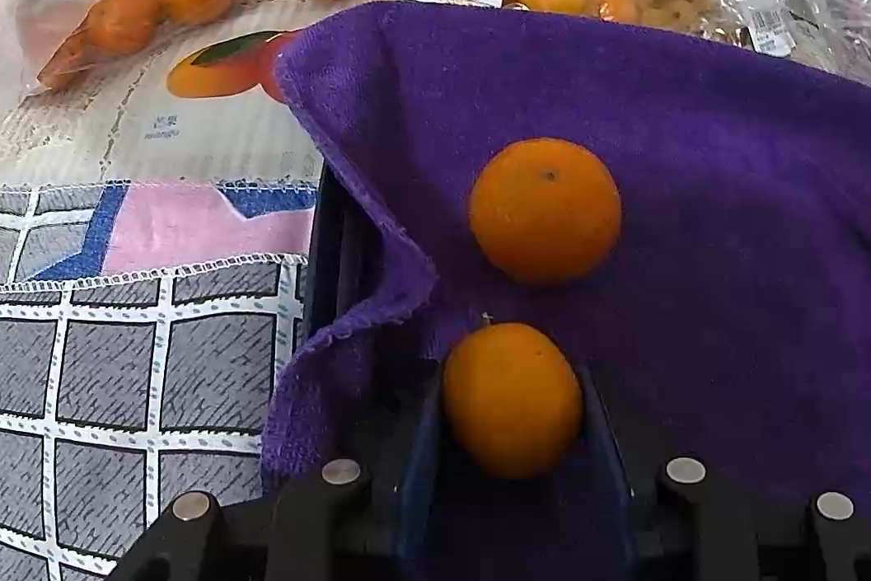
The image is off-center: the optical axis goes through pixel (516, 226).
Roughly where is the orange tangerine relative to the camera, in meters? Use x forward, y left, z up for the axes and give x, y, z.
(0.098, 0.000, -0.031)

